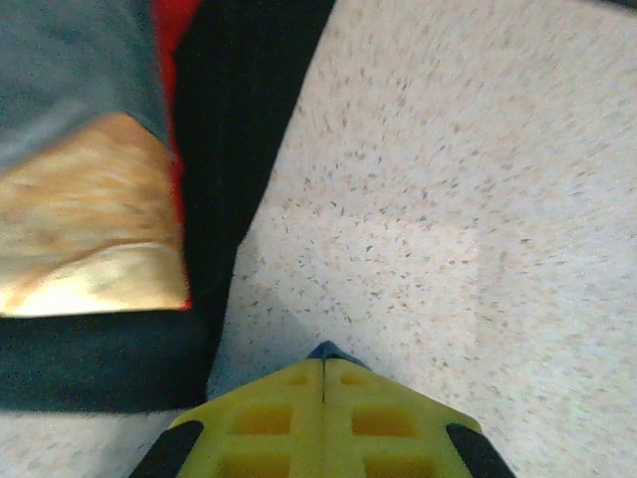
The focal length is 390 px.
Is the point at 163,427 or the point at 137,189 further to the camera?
the point at 163,427

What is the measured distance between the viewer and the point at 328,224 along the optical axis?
21.0cm

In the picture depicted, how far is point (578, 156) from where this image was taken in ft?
0.821

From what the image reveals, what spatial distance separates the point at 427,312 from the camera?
221 mm

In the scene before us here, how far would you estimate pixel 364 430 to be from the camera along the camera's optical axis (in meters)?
0.072

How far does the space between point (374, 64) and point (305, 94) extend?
0.046 meters

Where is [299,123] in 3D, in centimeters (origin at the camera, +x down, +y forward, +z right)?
(-6.2, 20.9, -1.0)

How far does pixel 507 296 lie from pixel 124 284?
21.1cm

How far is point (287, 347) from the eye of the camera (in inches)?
7.96

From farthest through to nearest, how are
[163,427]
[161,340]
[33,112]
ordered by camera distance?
[163,427]
[161,340]
[33,112]

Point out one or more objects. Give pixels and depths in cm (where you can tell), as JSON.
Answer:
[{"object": "black cloth t-shirt", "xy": [239, 119], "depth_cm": 17.0}, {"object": "red cloth t-shirt", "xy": [164, 60], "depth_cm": 11.6}, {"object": "dark slate-blue cloth t-shirt", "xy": [326, 350]}]

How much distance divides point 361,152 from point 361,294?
7.8 centimetres

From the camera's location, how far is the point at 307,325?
0.205 metres

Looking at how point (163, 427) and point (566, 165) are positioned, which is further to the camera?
point (566, 165)

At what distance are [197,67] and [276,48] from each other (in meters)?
0.053

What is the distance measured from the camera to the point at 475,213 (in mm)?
231

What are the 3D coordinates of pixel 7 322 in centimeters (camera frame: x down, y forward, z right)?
(2.5, 11.6, -9.4)

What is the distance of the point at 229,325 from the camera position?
0.196m
